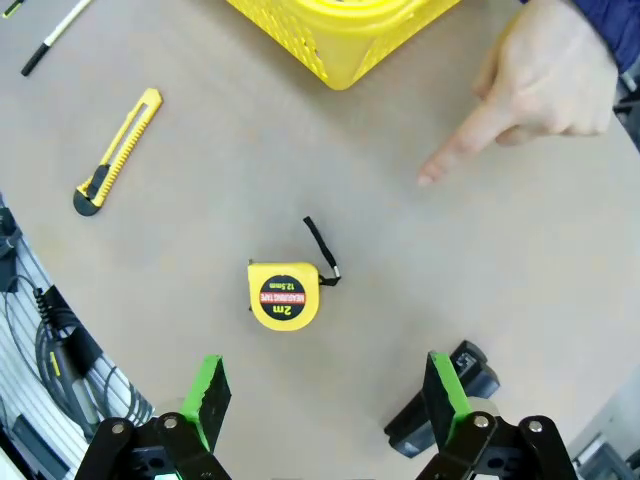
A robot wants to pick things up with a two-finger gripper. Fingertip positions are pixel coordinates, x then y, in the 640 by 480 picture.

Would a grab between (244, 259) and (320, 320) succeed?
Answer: Yes

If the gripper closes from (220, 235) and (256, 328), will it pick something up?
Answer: No

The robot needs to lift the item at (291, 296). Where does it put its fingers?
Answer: [[259, 247], [321, 322]]

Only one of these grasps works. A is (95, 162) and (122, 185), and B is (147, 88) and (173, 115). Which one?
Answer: A

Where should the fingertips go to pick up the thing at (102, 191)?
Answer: [[106, 142], [132, 167]]

